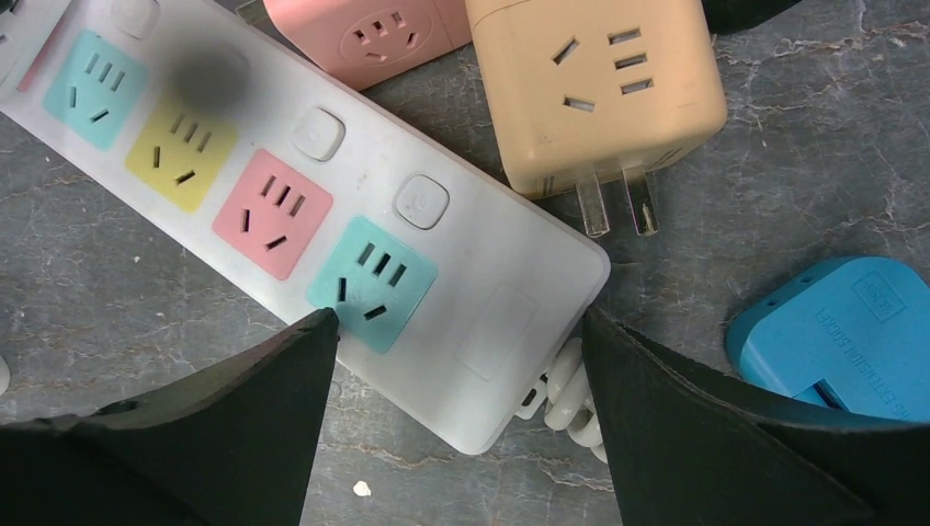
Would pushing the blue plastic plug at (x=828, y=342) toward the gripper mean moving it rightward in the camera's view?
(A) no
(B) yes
(A)
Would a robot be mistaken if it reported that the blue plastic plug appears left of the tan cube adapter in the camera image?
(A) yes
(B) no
(A)
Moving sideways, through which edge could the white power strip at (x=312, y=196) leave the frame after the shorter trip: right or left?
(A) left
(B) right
(A)
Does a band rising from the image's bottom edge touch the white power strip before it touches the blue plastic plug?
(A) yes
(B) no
(B)
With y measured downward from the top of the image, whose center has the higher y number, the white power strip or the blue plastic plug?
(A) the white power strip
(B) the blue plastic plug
(B)
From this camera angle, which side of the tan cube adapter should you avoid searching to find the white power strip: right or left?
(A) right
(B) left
(A)
